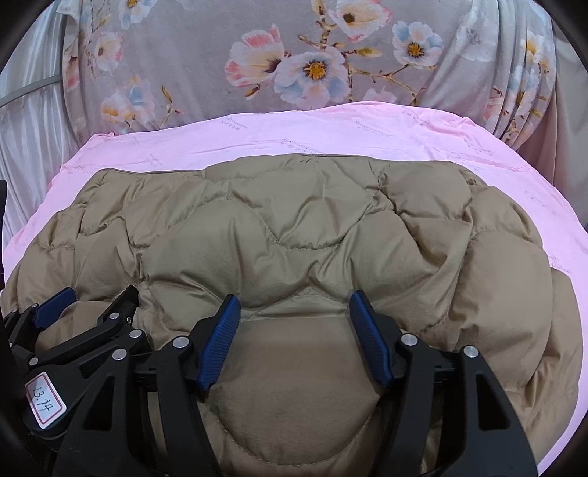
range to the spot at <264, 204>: 5.5 inches.
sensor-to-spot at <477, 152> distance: 16.4 inches.
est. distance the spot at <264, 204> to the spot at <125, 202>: 6.1 inches.
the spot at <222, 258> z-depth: 4.7 inches.
